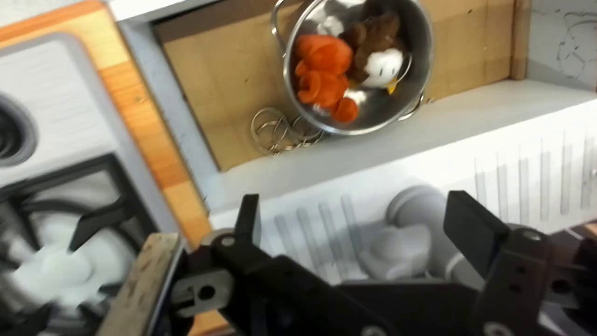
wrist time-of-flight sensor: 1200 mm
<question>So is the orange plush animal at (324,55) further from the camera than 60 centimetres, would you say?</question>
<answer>nope</answer>
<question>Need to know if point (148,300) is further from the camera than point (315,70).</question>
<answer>nope</answer>
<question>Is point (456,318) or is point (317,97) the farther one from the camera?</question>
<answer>Point (317,97), by depth.</answer>
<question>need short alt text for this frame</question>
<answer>Plush toys in a metal pot near a stove</answer>
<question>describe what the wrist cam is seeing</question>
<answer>A black gripper is over a kitchen area with a stove on the left and a metal pot holding two plush toys, one orange and one brown and white.</answer>
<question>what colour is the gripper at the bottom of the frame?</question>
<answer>Mostly black</answer>
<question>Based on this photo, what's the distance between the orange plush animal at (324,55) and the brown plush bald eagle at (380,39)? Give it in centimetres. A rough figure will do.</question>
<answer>approx 5 centimetres</answer>
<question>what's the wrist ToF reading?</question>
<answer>The wrist time-of-flight sensor reads 1200 mm.</answer>
